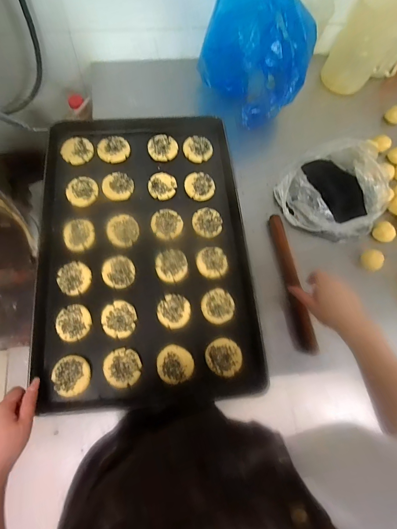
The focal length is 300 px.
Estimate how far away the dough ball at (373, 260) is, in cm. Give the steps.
Endpoints: (359, 260), (384, 260)
Actual span ≈ 5.4 cm
Apparent span = 384 − 359 = 25 px
Distance = focal length × actual span ÷ apparent span = 300 × 5.4 ÷ 25 = 64.8 cm
